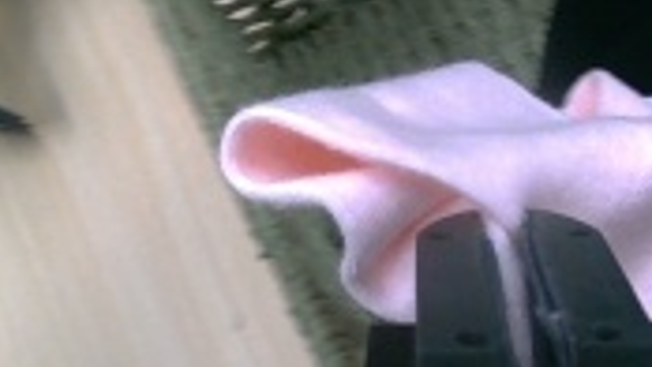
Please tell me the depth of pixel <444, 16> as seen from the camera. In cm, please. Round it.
Depth: 32 cm.

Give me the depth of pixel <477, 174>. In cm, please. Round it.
I'd estimate 11 cm.

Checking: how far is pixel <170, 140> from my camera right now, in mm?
348 mm or so.

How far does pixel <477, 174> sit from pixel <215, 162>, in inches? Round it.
They're about 9 in apart.

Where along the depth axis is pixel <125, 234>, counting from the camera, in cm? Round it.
Looks like 34 cm.

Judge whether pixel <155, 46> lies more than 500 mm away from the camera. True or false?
False

